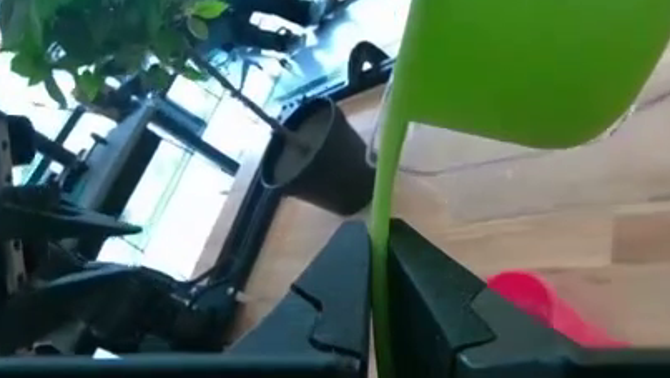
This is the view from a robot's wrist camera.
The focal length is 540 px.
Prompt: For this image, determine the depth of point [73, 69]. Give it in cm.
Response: roughly 44.4 centimetres

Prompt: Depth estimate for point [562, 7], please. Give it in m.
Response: roughly 0.089 metres

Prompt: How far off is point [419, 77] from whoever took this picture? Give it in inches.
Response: roughly 3.8 inches

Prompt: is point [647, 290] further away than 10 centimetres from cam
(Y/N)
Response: Y

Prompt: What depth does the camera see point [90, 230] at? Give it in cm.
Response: roughly 31.3 centimetres

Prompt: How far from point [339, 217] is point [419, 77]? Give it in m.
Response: roughly 0.548 metres

